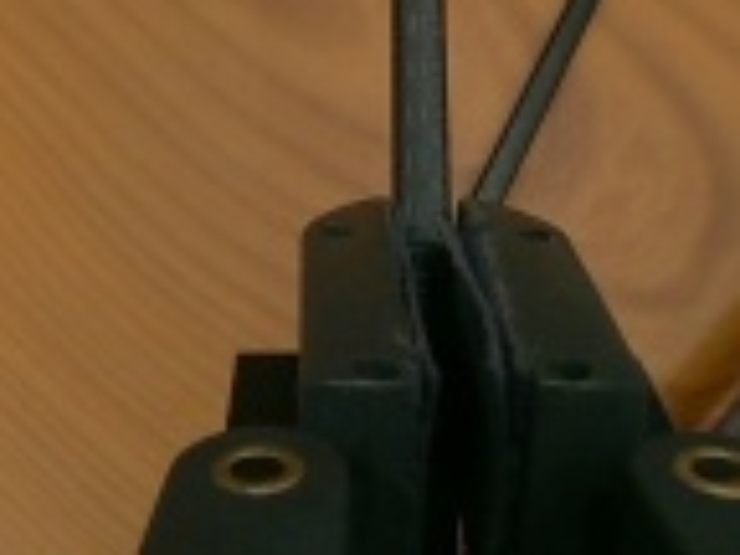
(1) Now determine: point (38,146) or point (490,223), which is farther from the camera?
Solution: point (38,146)
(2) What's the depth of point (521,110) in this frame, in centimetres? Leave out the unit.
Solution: 19.6
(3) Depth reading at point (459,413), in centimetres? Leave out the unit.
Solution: 9.5
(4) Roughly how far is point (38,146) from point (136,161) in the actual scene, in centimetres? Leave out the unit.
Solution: 1.7
